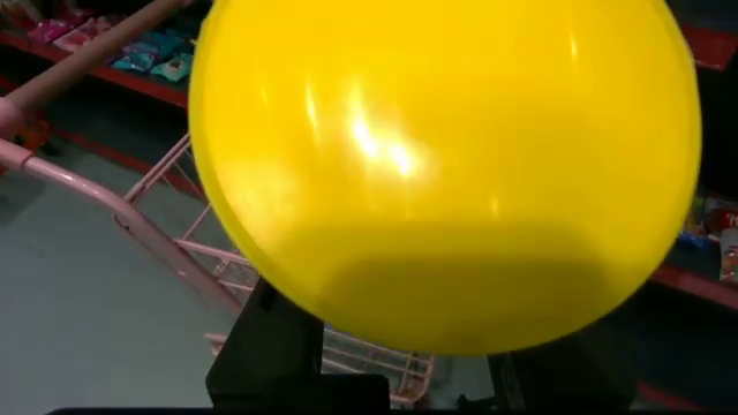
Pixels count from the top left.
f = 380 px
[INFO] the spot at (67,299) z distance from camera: 1.27 meters.
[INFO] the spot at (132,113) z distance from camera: 1.83 meters.
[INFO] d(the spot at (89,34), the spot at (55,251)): 0.78 meters.
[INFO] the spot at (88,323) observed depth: 1.22 meters.
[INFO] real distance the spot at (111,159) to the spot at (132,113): 0.26 meters.
